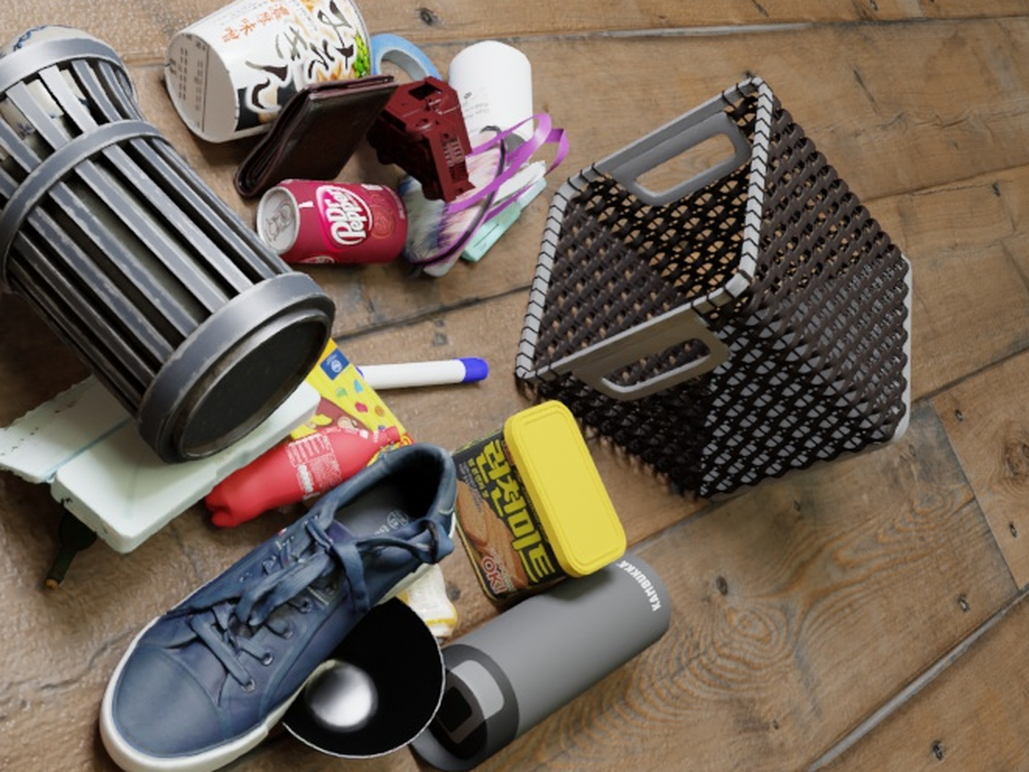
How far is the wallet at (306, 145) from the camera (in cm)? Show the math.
Edge pixels: (240, 195), (393, 78)
True span across the line of sight ≈ 15.0 cm
Span in the image = √((393 − 240)² + (195 − 78)²) = 193 px
Focal length ≈ 1430 px
Depth = focal length × true span / span in the image = 1430 × 15.0 / 193 = 111.1 cm
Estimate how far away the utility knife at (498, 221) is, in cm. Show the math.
Edge pixels: (546, 176), (466, 261)
True span across the line of sight ≈ 10.7 cm
Span in the image = √((546 − 466)² + (261 − 176)²) = 117 px
Depth = focal length × true span / span in the image = 1430 × 10.7 / 117 = 130.8 cm
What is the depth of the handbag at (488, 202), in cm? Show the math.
Edge pixels: (405, 235), (567, 151)
True span across the line of sight ≈ 14.9 cm
Span in the image = √((567 − 405)² + (235 − 151)²) = 182 px
Depth = focal length × true span / span in the image = 1430 × 14.9 / 182 = 117.1 cm
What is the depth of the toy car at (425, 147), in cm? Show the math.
Edge pixels: (429, 77), (429, 199)
True span across the line of sight ≈ 9.9 cm
Span in the image = 199 − 77 = 122 px
Depth = focal length × true span / span in the image = 1430 × 9.9 / 122 = 116.0 cm
